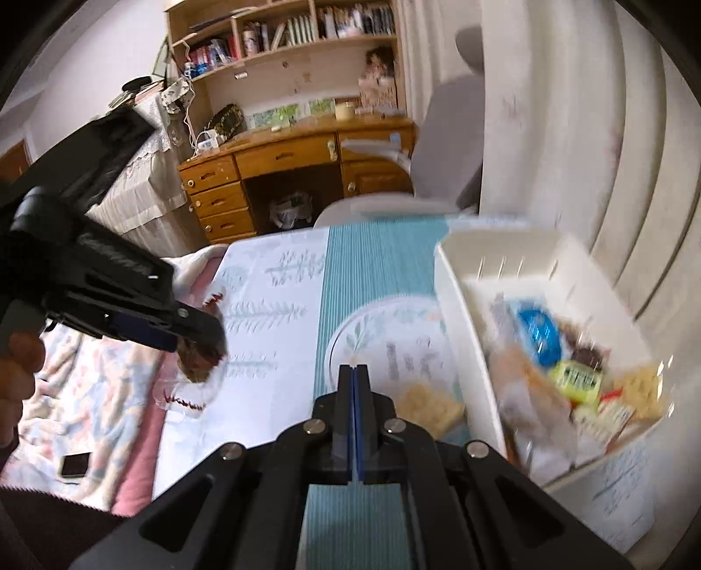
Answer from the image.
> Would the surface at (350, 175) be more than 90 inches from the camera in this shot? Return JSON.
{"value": false}
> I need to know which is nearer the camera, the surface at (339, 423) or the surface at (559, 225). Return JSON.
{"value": "surface at (339, 423)"}
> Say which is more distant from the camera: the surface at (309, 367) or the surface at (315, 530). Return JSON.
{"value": "surface at (309, 367)"}
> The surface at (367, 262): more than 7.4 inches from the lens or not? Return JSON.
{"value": true}
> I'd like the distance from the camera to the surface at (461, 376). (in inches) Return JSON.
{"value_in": 10.1}
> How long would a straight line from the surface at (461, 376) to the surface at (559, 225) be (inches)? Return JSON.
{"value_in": 14.6}
